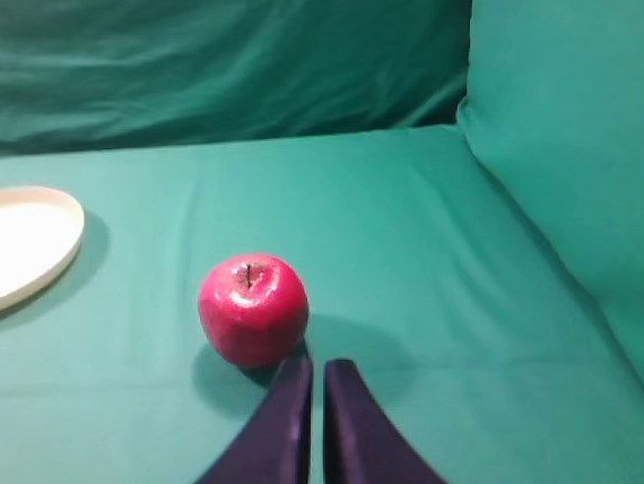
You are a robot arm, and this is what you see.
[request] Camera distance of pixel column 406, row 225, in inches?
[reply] Roughly 20.5 inches from the viewpoint.
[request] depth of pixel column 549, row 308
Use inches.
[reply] Roughly 17.1 inches from the viewpoint.
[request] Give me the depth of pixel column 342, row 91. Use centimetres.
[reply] Depth: 68.4 centimetres.
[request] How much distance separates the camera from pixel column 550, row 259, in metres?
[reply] Approximately 0.474 metres.
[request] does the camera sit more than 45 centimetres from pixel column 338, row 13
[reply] Yes.
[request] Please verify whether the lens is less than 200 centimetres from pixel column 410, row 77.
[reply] Yes.
